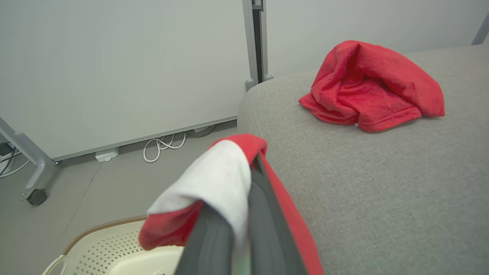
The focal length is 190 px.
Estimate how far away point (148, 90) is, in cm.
70.0
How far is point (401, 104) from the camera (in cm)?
25.4
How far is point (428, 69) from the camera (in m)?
0.380
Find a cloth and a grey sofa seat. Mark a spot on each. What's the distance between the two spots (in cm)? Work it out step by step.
Cloth: pixel (374, 92), depth ≈ 25.9 cm
Grey sofa seat: pixel (387, 188), depth ≈ 20.3 cm
Difference across the image ≈ 12.3 cm
Depth difference = 25.9 - 20.3 = 5.6 cm
Straight-line distance = √(difference across the image² + depth difference²) = √(12.3² + 5.6²) = 13.5 cm
